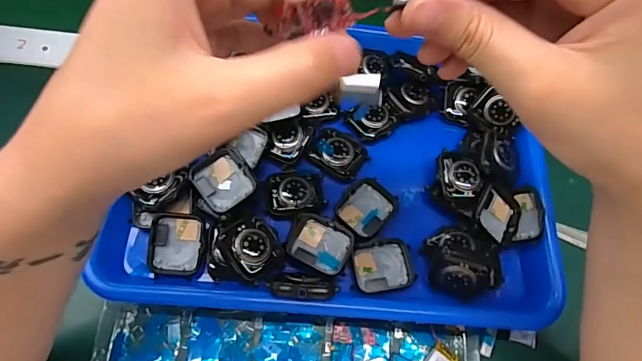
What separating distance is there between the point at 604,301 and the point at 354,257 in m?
0.16

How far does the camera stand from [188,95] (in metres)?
0.13

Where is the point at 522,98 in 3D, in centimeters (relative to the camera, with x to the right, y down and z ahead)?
(6.8, -2.8, 15.1)

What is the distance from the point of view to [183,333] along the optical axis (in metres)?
0.31

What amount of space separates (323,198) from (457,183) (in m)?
0.10

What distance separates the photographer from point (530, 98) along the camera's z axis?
0.492 ft

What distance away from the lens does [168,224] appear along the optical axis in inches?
12.56

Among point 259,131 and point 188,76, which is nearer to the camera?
point 188,76

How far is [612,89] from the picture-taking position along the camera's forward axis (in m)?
0.14

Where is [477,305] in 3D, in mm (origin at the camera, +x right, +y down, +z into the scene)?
(113, 90, 321)

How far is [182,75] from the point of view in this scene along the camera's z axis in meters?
0.13

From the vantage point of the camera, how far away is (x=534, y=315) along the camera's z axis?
1.005 feet

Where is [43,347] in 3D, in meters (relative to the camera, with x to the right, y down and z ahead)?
(-0.146, 0.088, 0.236)

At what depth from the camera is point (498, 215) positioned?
13.37 inches

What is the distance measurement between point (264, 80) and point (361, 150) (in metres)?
0.23

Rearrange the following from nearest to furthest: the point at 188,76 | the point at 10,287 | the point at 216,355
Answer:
the point at 188,76 → the point at 10,287 → the point at 216,355

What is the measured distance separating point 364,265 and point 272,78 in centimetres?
21.7

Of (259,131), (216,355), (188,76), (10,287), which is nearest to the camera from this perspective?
(188,76)

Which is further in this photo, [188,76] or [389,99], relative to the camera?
[389,99]

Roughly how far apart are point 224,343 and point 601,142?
10.28 inches

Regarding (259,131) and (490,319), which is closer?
(490,319)

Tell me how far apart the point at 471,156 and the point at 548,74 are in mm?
203

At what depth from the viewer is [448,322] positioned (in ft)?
1.04
